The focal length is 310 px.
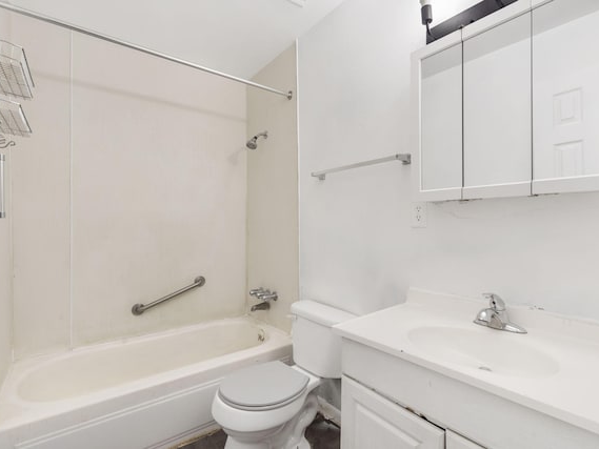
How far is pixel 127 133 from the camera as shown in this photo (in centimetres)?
210

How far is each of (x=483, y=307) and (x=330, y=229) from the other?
915 millimetres

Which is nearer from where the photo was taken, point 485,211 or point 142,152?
point 485,211

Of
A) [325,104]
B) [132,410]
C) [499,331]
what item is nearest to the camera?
[499,331]

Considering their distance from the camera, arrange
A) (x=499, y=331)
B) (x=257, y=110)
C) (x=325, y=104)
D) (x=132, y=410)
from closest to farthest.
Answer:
(x=499, y=331), (x=132, y=410), (x=325, y=104), (x=257, y=110)

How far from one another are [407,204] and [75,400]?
172 centimetres

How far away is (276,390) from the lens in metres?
1.33

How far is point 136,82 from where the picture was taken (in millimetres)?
2129

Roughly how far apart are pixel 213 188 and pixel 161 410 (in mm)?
1513

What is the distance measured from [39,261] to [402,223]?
206 cm

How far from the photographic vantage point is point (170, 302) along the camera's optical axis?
2270 millimetres

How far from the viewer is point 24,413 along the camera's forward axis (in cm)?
128

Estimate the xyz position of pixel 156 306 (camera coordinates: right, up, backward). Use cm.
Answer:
(-102, -59, -222)

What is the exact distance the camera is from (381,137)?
4.96 ft

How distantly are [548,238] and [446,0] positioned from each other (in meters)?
1.03

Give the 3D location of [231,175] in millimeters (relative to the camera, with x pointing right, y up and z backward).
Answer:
(-559, 407, -2534)

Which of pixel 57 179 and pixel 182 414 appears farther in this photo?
pixel 57 179

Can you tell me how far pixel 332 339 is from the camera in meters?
1.54

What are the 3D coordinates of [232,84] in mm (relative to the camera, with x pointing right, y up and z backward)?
(-546, 1142, -2512)

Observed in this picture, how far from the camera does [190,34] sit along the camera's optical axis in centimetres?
199

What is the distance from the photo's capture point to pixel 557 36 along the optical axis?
3.10ft

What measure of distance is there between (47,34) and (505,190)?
255 centimetres

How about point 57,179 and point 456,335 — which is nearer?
point 456,335
